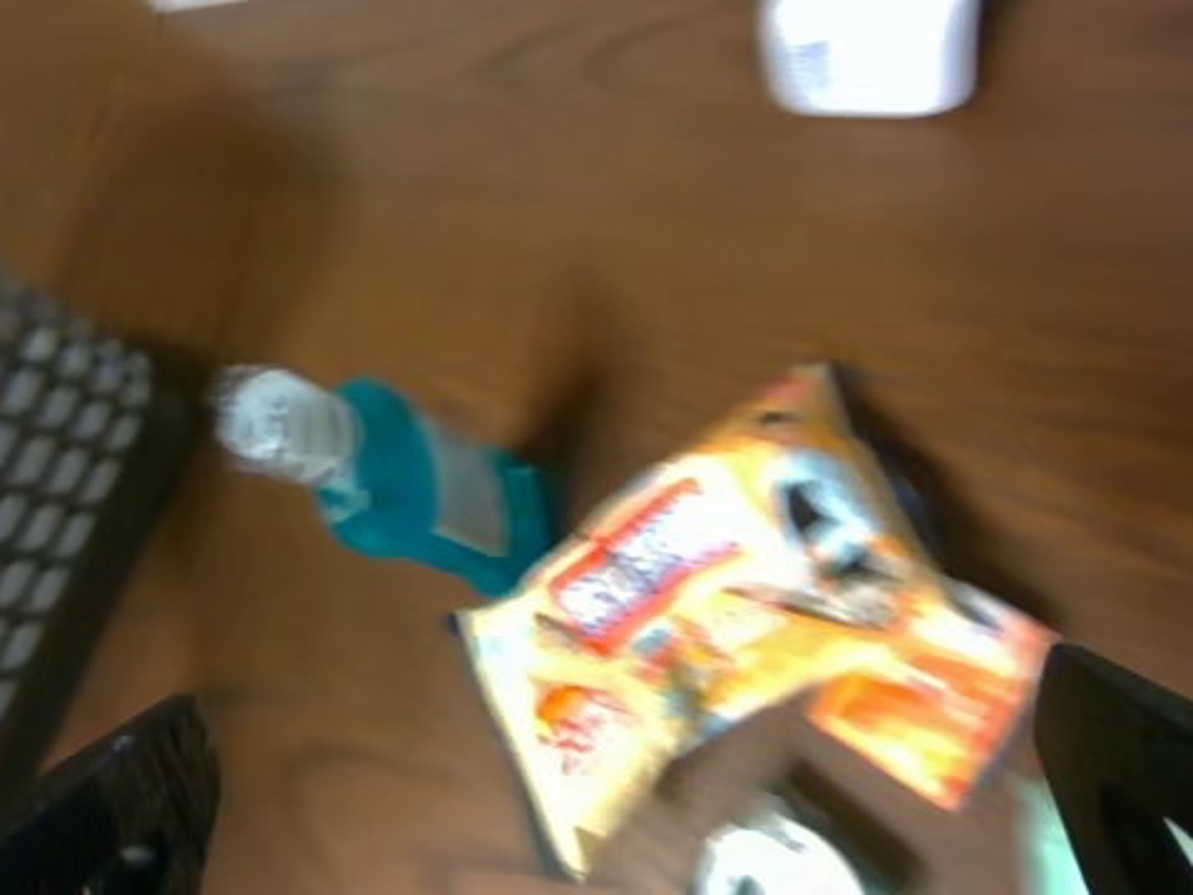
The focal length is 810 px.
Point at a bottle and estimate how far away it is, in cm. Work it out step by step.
Pixel: (433, 498)
Edge pixels: (340, 540), (414, 408)
Size in the image = √((414 - 340)² + (540 - 408)²) = 151 px
True size ≈ 6.1 cm
Distance from the camera = focal length × true size / size in the image = 810 × 6.1 / 151 = 32.7 cm
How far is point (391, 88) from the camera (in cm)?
60.2
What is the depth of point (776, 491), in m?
0.301
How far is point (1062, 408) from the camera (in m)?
0.328
